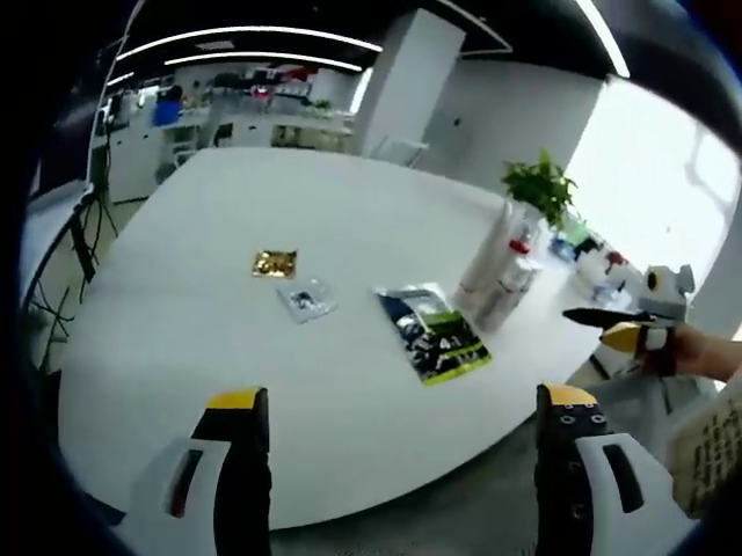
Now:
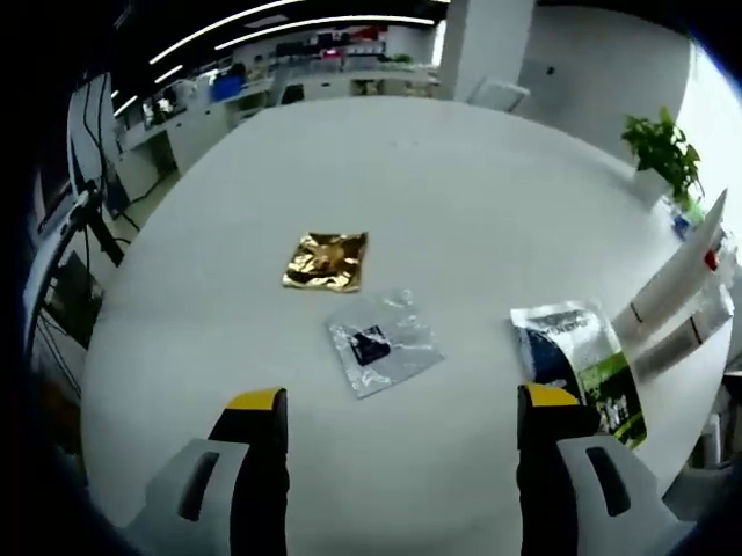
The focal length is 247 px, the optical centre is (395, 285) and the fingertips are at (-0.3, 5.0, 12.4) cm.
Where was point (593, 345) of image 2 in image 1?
[433, 305]
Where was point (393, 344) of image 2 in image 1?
[315, 300]
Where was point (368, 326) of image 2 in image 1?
[301, 291]
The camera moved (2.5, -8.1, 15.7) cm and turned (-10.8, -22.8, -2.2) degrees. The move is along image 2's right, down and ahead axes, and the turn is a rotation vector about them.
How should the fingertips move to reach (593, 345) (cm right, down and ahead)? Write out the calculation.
Same point in image 1: (433, 305)
Lens distortion: too large to triangulate
Depth by eye ~ 15.8 cm
Right of the camera ~ 17.2 cm
Down from the camera ~ 5.3 cm
From the fingertips = (right, down, depth) - fingertips = (17.2, 5.3, 15.8) - (-0.3, 5.0, 12.4) = (17.5, 0.3, 3.4) cm
If I closed now, would that point be between the fingertips? no
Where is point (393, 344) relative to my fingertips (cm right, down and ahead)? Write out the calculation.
Same point in image 1: (315, 300)
Lens distortion: small
With the camera's turn undone = (315, 300) rotated by (10.8, 22.8, 2.2) degrees = (416, 252)
Disparity in y = 252 - 344 = -92 px
Pixels from centre = 252 - 285 = -33 px
Depth = (focal length * move down - pixels from centre * move ahead) / disparity = (247 * (-8.1) - (-33) * 15.7) / (-92) = (-2000.7 - (-518.1)) / (-92) = -1482.6 / (-92) = 16.1 cm
Right of the camera ~ -0.1 cm
Down from the camera ~ 4.0 cm
From the fingertips = (right, down, depth) - fingertips = (-0.1, 4.0, 16.1) - (-0.3, 5.0, 12.4) = (0.2, -1.0, 3.7) cm
If I closed now, would that point be between the fingertips? no
